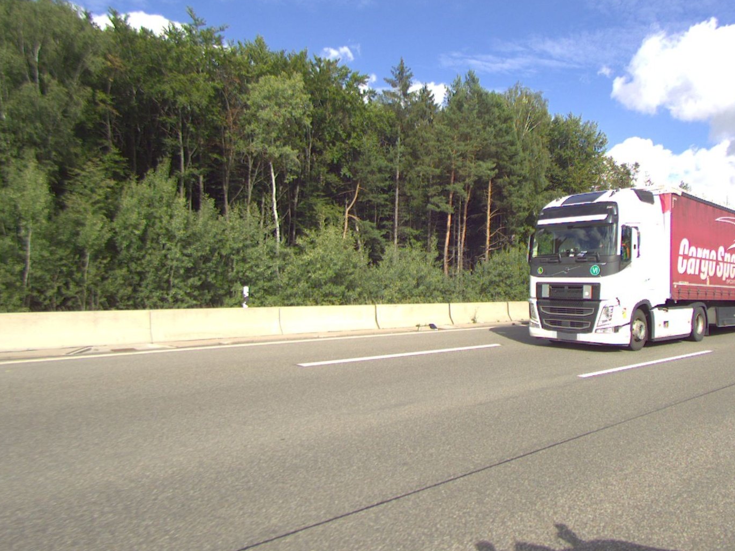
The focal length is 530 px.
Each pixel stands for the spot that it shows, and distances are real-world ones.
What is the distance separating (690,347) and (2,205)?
29.8 metres

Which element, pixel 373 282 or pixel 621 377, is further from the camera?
pixel 373 282

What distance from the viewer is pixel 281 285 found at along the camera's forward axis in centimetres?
3783

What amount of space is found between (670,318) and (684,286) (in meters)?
1.03

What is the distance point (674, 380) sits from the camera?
8.14 m

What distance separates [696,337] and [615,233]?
13.0 ft

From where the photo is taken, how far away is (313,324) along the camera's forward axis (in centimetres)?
1580

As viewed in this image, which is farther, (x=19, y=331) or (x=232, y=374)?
(x=19, y=331)

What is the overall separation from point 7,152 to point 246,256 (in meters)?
14.2

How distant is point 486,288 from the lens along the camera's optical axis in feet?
148

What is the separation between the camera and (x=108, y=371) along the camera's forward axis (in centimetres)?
912

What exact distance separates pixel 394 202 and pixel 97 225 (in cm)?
3633

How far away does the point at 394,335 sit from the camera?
1545 centimetres

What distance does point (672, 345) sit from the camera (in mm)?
13037

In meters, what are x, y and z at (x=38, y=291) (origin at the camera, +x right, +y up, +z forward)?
(-17.30, -0.84, 28.94)

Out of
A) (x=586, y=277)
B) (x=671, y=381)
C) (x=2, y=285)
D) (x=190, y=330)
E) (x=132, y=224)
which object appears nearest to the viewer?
(x=671, y=381)

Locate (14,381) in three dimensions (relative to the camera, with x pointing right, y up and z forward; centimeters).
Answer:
(-531, -154, 824)

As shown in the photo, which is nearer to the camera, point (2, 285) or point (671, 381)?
point (671, 381)

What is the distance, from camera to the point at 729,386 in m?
7.62

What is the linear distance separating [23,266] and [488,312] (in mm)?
22069

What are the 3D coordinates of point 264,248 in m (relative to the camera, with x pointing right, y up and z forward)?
(-6.31, 1.61, 33.17)

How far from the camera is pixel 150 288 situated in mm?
29502

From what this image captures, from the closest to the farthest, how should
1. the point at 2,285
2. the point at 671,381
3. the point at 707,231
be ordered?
the point at 671,381 → the point at 707,231 → the point at 2,285
